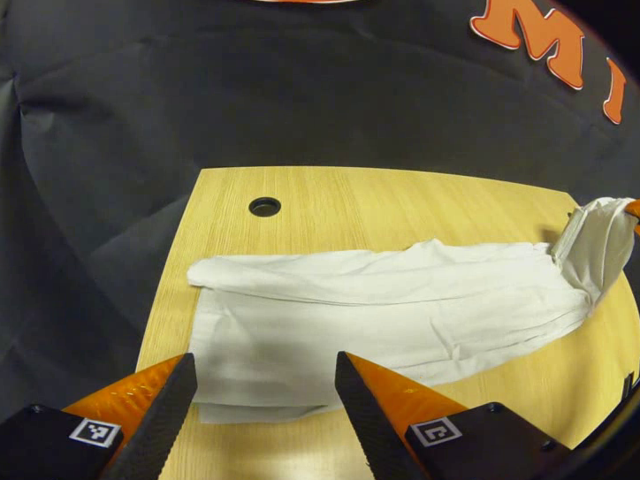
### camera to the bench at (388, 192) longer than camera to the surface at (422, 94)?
yes

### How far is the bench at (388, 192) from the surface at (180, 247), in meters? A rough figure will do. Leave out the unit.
0.40

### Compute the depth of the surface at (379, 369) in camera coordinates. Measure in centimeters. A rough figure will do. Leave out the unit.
13

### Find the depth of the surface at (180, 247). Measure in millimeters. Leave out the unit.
405

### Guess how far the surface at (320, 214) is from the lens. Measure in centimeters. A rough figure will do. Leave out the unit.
49

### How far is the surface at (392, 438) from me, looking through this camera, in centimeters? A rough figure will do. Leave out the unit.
7

